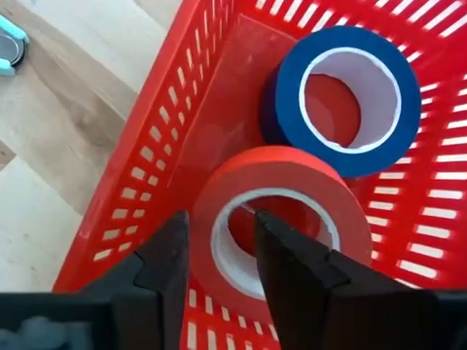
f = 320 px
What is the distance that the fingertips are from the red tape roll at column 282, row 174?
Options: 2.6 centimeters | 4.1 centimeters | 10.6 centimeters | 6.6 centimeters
2.6 centimeters
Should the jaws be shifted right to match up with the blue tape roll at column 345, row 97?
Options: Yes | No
Yes
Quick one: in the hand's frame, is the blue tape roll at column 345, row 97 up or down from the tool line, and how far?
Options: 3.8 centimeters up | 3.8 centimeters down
3.8 centimeters up
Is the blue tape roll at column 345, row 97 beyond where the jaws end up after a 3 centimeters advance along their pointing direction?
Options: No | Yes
Yes
